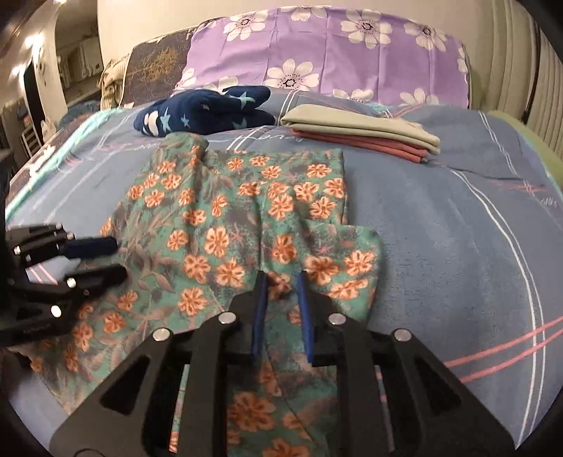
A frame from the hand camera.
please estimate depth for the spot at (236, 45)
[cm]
The distance from the camera to the spot at (236, 45) is 75.4 cm.
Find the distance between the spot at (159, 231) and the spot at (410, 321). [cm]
The distance of the spot at (159, 231) from the spot at (410, 321) is about 18.4 cm.
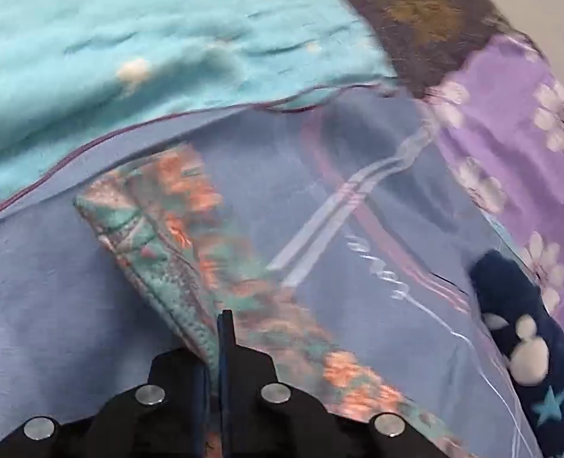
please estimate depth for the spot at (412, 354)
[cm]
The distance from the camera to the spot at (412, 354) is 24.2 cm.
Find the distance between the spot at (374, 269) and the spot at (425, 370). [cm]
The distance of the spot at (374, 269) from the spot at (425, 370) is about 9.0 cm.
